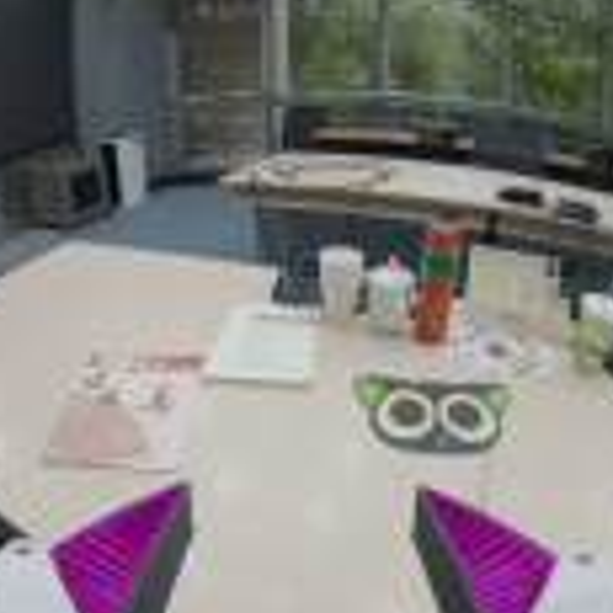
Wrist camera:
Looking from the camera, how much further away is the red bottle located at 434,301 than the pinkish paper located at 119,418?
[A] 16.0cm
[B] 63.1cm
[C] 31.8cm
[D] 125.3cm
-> [A] 16.0cm
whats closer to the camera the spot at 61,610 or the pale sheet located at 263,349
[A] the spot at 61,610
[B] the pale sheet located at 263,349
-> [A] the spot at 61,610
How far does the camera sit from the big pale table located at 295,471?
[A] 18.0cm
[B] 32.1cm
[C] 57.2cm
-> [C] 57.2cm
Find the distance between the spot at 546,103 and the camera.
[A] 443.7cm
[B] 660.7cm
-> [A] 443.7cm
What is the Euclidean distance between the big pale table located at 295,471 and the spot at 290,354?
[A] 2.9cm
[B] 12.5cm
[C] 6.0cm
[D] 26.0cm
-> [D] 26.0cm
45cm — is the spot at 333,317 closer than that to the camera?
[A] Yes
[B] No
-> [B] No
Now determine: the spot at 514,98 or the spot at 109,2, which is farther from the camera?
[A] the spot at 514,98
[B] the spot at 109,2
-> [A] the spot at 514,98
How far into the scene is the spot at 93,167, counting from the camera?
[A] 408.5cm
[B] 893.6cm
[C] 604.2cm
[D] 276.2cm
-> [A] 408.5cm
